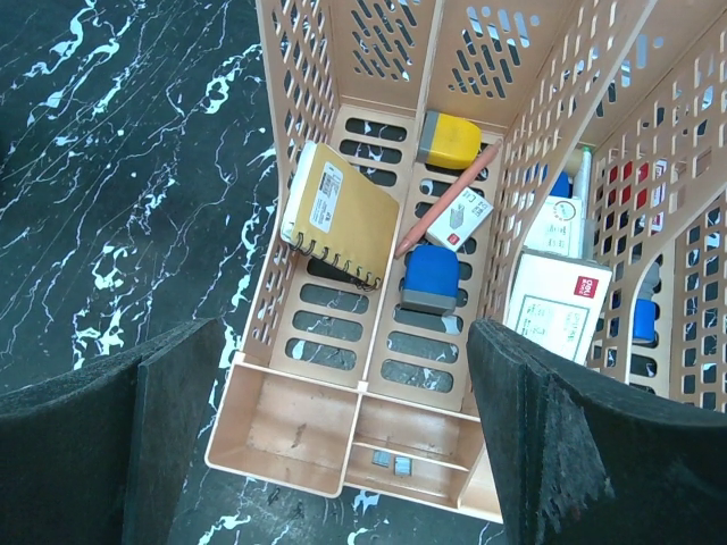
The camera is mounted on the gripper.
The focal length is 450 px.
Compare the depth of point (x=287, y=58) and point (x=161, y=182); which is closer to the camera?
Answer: point (x=287, y=58)
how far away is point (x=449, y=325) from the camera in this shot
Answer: about 37.4 centimetres
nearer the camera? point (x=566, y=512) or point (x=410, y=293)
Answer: point (x=566, y=512)
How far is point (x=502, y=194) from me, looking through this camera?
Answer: about 38.1 centimetres
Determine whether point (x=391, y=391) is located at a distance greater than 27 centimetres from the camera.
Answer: yep
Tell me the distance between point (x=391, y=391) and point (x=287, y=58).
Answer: about 24.8 centimetres
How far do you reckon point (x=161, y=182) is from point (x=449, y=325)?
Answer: about 29.0 centimetres
